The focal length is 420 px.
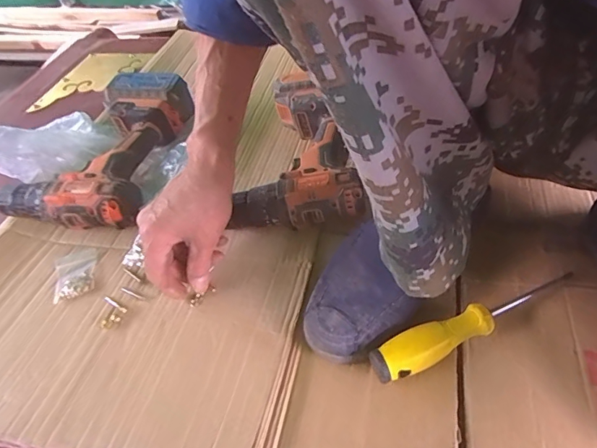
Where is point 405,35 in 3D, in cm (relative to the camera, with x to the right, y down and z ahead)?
(4.4, -7.9, 16.7)

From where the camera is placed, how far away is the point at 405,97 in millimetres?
211

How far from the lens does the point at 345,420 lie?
1.133 ft

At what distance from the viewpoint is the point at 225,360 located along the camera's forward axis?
0.387 m

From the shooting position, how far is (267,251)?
464 millimetres

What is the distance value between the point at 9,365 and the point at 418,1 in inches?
17.87

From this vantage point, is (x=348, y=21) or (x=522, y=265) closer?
(x=348, y=21)

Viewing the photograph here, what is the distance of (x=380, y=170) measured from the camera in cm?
20.6

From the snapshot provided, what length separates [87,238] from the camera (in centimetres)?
51.3

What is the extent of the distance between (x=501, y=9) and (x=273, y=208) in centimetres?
30.6

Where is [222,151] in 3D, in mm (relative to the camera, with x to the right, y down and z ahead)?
(-66, -65, 378)

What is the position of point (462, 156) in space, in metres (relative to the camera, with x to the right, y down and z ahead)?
(0.113, -0.047, 0.276)

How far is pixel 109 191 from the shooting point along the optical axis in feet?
1.583

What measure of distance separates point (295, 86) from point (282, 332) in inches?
12.22

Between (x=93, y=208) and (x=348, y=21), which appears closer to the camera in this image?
(x=348, y=21)

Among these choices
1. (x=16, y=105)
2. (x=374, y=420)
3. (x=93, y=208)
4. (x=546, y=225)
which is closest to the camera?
(x=374, y=420)

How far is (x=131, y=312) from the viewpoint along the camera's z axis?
434 mm

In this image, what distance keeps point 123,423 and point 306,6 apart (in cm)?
35.0

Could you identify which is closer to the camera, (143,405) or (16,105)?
(143,405)

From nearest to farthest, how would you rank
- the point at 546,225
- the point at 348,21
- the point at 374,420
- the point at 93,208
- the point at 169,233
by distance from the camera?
the point at 348,21 → the point at 374,420 → the point at 169,233 → the point at 546,225 → the point at 93,208

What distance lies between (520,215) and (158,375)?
1.302 feet

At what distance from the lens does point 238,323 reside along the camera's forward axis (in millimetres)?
408

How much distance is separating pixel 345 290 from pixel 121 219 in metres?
0.273
